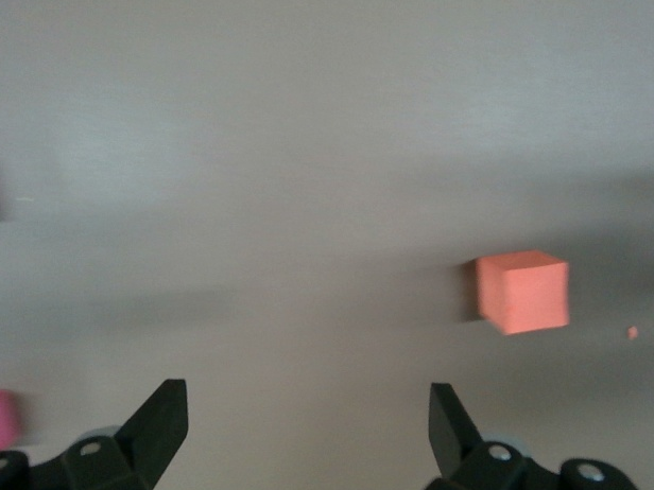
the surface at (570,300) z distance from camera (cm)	43.6
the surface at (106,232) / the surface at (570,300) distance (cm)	48.5
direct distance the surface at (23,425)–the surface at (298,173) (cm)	39.8
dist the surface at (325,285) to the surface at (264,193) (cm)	11.1
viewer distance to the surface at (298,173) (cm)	40.0
